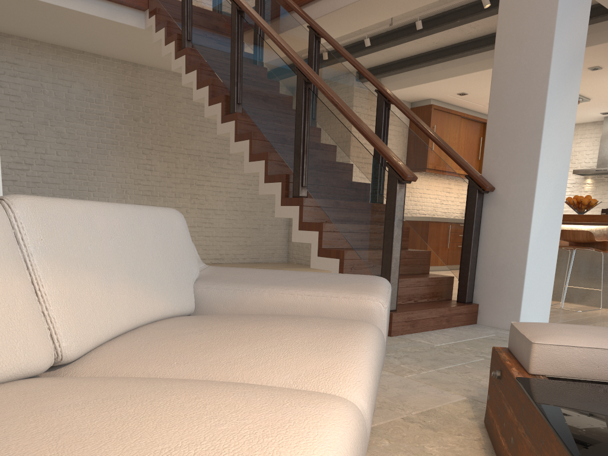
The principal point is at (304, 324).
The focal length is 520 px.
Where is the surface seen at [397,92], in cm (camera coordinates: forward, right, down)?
(815, 147, -366)

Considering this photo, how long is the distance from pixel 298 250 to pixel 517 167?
589 cm

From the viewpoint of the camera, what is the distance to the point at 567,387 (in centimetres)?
138

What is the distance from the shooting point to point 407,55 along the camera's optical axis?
7.09 m

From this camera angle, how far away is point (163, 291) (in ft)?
5.37

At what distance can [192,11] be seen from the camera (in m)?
5.24

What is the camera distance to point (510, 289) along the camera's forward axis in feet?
12.6

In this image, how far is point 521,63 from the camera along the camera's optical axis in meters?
3.62

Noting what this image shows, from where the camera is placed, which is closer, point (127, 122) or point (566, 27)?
point (566, 27)

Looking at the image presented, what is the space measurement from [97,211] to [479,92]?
316 inches

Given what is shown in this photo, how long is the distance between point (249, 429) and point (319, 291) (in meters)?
1.16

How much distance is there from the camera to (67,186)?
7.09 meters

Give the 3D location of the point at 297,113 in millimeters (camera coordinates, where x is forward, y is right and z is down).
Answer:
(4031, -53, -1646)

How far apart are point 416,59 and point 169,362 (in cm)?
726

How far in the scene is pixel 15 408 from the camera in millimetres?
785

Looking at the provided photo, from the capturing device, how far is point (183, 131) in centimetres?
797

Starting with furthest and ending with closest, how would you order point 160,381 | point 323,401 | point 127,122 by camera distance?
point 127,122 → point 160,381 → point 323,401

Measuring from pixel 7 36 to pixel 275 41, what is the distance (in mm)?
4283

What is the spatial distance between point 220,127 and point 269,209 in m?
4.30

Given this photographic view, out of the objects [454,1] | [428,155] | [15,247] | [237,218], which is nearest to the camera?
[15,247]

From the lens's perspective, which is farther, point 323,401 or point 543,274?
point 543,274

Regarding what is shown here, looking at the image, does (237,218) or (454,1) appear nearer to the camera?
(454,1)

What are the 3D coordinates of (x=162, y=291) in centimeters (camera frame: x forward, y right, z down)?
(163, -44, -10)
